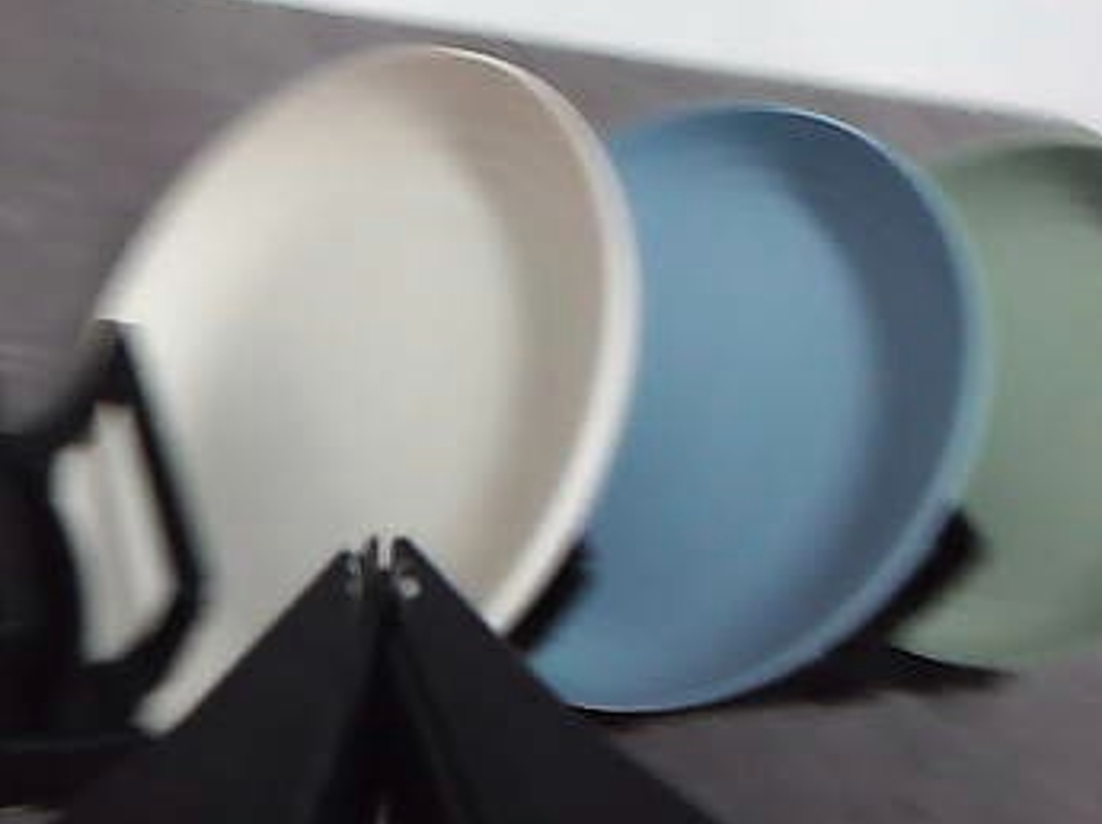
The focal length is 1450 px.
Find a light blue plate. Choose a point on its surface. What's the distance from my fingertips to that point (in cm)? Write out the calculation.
Where the fingertips would meet: at (377, 589), depth ≈ 13.3 cm
Light blue plate: at (790, 467), depth ≈ 43.4 cm
Forward = object depth − fingertip depth = 43.4 − 13.3 = 30.1 cm
Right of the fingertips ≈ 12.3 cm
Down from the fingertips ≈ 2.5 cm
Total distance = √(forward² + right² + down²) = √(30.1² + 12.3² + 2.5²) = 32.6 cm
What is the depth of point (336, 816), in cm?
9.7
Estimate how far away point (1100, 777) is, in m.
0.54
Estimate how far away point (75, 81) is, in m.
0.68
